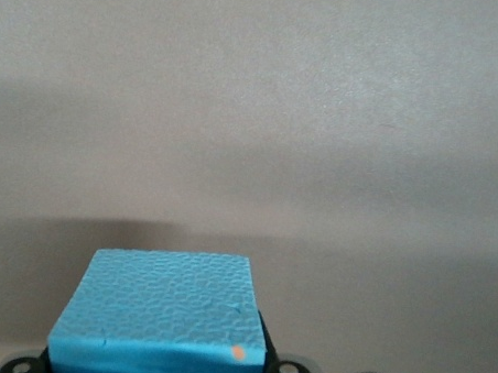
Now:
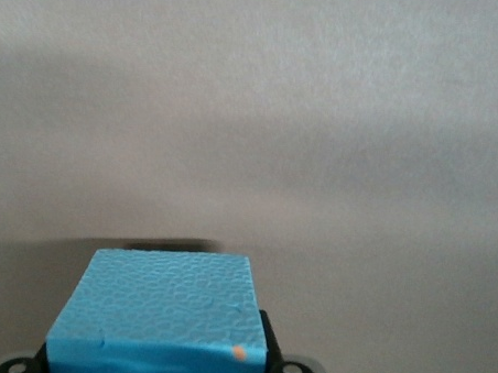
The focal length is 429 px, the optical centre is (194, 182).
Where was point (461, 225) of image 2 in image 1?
[401, 239]
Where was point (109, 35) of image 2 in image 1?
[120, 96]
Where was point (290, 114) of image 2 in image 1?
[260, 154]
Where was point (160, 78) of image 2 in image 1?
[159, 127]
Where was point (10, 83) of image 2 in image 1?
[43, 132]
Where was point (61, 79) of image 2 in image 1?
[82, 129]
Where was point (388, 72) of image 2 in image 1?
[336, 120]
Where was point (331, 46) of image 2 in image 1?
[290, 101]
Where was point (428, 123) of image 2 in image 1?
[370, 159]
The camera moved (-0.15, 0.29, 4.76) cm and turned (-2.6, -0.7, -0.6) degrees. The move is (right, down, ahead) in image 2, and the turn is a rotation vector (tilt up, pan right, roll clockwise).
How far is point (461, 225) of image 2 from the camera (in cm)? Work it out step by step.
In image 1: (401, 239)
Lens distortion: small
Corrected for the turn = (401, 239) rotated by (2.6, 0.7, 0.6) degrees = (406, 222)
Parallax in x = 406 - 461 = -55 px
Pixels from centre = 406 - 194 = 212 px
Depth = (focal length × move right - pixels from centre × move ahead) / parallax = (429 × (-0.15) - 212 × 4.76) / (-55) = (-64.35 - 1009.12) / (-55) = -1073.47 / (-55) = 19.5 cm
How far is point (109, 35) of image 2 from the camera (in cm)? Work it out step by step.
In image 1: (120, 96)
Lens distortion: small
Corrected for the turn = (120, 96) rotated by (2.6, 0.7, 0.6) degrees = (126, 75)
Parallax in y = 75 - 35 = 40 px
Pixels from centre = 75 - 182 = -107 px
Depth = (focal length × move down - pixels from centre × move ahead) / parallax = (429 × 0.29 - (-107) × 4.76) / 40 = (124.41 - (-509.32)) / 40 = 633.73 / 40 = 15.8 cm
